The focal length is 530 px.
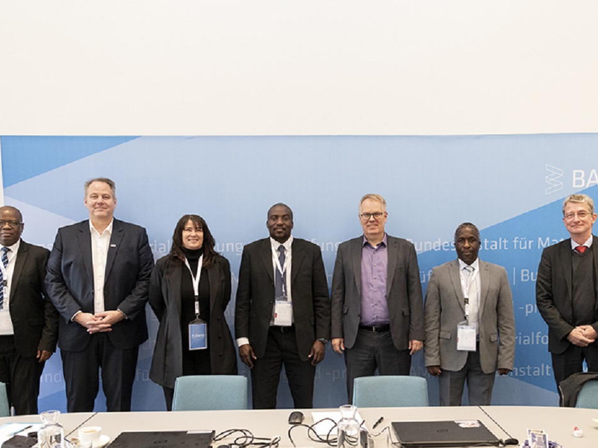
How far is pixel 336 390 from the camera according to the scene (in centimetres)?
450

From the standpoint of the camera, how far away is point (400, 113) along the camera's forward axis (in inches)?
179

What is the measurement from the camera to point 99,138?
174 inches

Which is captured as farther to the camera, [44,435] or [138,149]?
[138,149]

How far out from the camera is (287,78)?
14.7 ft

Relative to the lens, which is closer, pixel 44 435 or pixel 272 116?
pixel 44 435

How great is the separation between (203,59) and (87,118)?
1.09 meters

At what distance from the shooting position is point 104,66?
174 inches

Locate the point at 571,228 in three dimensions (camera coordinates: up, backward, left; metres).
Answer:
(-0.03, -3.87, -1.99)

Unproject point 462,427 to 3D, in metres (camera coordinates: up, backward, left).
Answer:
(-0.92, -2.41, -0.74)

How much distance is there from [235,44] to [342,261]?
2.02 m

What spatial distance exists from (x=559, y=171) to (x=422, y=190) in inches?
46.5

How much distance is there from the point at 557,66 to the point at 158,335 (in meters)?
3.96

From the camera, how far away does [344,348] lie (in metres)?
4.06

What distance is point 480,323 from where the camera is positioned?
151 inches

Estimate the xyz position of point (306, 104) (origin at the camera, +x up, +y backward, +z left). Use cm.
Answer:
(101, -451, -6)

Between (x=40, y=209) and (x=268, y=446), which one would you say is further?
(x=40, y=209)

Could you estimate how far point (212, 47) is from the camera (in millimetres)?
4444

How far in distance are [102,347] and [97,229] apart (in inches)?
35.0

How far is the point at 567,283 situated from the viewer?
383 cm

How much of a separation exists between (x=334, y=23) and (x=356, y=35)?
0.21 meters
